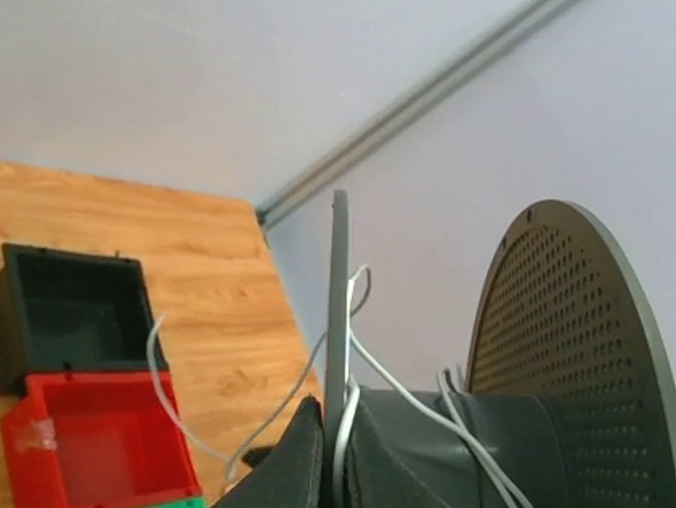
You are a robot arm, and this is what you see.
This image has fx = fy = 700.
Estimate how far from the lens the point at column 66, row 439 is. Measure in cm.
62.5 centimeters.
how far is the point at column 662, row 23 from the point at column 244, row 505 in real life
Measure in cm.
84.9 centimeters.
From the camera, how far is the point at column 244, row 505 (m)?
0.082 meters.
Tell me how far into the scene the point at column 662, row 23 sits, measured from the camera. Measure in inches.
31.1 inches.
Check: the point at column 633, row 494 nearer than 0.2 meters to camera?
Yes.
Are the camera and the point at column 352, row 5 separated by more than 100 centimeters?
No.
